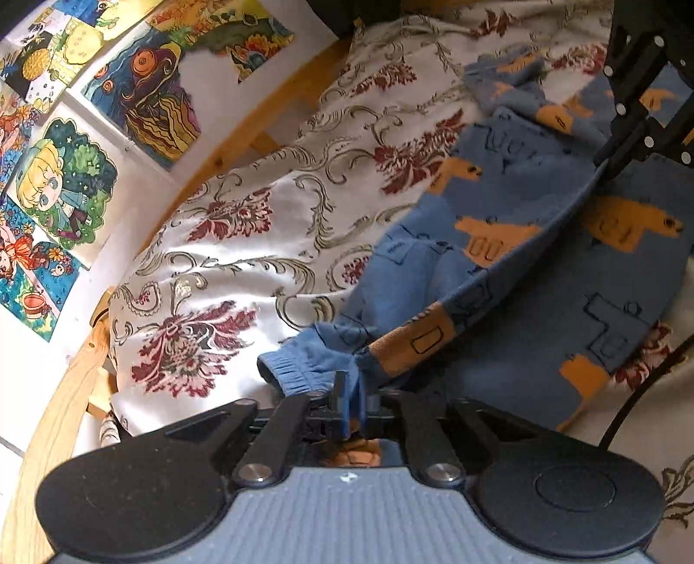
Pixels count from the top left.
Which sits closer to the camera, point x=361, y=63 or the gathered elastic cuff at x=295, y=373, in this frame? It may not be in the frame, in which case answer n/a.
The gathered elastic cuff at x=295, y=373
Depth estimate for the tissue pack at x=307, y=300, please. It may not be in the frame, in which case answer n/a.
n/a
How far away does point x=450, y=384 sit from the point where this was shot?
About 16.6 cm
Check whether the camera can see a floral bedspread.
Yes
